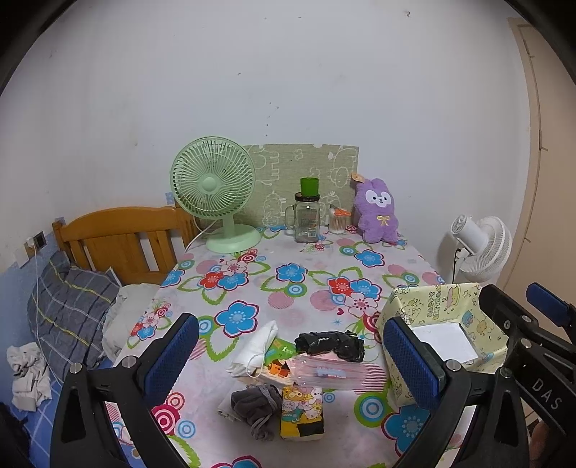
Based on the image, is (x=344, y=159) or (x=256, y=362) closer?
(x=256, y=362)

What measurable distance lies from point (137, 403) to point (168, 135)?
80.2 centimetres

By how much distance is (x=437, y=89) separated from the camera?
1.697 feet

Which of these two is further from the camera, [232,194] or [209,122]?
[209,122]

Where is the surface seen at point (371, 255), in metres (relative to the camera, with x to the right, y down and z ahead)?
(0.226, 0.010, 0.588)

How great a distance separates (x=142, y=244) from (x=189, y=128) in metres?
0.506

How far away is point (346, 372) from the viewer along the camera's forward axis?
257 mm

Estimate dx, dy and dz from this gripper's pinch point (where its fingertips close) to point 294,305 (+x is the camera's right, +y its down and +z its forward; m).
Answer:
(0.008, 0.071, 0.293)

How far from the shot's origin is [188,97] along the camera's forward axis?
541mm

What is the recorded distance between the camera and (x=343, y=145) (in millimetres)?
651

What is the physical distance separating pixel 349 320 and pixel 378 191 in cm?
45.9

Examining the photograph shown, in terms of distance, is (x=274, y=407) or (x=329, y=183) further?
(x=329, y=183)

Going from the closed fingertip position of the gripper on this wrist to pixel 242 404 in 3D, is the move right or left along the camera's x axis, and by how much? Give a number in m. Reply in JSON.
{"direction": "left", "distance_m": 0.056}

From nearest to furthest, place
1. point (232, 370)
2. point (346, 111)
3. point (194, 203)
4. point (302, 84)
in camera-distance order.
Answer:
point (232, 370) → point (194, 203) → point (302, 84) → point (346, 111)

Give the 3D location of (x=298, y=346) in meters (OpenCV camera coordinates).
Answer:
(0.012, 0.134, 0.293)

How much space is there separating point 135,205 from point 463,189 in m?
1.353

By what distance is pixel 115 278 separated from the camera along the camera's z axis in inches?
30.49

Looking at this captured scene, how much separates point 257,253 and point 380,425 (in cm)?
50.7

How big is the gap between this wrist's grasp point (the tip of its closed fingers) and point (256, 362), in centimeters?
16.2

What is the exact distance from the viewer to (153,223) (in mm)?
713

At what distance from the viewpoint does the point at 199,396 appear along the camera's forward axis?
24.7 centimetres

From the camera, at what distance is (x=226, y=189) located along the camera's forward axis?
1.613 feet

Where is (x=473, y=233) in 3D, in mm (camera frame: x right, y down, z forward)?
(678, -66, 611)

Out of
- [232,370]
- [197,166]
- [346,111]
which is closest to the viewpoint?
[232,370]

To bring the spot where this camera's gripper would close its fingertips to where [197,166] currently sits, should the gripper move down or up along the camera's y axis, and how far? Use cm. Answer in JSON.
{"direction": "up", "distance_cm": 23.3}

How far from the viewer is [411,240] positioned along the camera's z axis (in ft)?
2.682

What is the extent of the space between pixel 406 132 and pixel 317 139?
32.5cm
